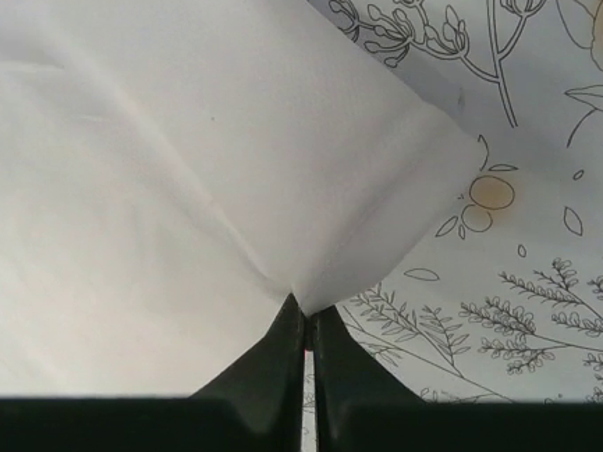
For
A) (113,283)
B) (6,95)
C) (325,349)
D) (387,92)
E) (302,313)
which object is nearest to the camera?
(325,349)

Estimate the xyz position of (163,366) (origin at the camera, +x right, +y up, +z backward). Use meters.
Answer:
(-0.068, -0.070, -0.272)

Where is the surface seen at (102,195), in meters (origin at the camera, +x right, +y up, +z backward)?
(-0.080, 0.012, -0.223)

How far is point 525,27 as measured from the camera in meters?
0.135

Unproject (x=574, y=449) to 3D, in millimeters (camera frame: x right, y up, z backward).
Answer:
(16, -13, -31)

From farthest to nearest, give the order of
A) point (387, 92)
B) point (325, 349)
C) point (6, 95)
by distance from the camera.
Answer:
point (6, 95) > point (387, 92) > point (325, 349)

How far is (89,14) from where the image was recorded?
0.180 meters

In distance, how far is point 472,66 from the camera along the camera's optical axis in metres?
0.144

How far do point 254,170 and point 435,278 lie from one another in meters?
0.070

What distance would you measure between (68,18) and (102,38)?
1.4 cm

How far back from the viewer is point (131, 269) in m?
0.241

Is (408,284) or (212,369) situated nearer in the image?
(408,284)

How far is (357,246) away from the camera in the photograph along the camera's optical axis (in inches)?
5.41

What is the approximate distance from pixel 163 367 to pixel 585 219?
0.204 metres

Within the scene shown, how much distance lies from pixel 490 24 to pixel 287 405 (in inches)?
4.30

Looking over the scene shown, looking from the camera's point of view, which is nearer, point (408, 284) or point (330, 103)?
point (330, 103)

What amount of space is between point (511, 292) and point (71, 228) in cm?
18.3

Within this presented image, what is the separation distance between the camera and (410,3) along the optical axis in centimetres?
14.2

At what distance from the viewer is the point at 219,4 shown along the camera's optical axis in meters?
0.160

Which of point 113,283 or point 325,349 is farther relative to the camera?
point 113,283

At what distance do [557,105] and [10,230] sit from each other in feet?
0.781

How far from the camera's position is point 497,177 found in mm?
157

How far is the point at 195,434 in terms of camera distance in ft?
0.107
